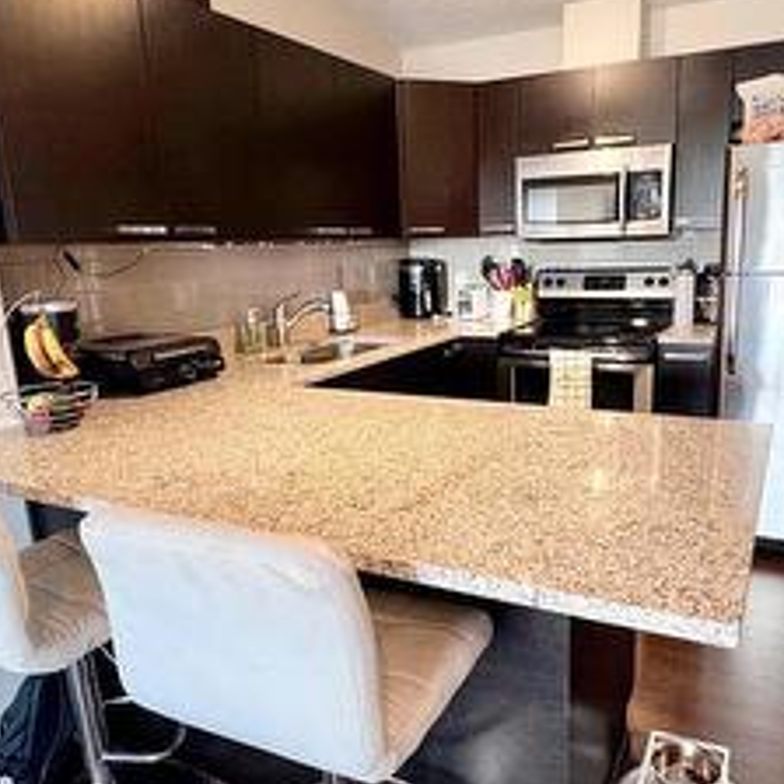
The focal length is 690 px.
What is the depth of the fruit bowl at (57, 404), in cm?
169.5
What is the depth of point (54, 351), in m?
1.839
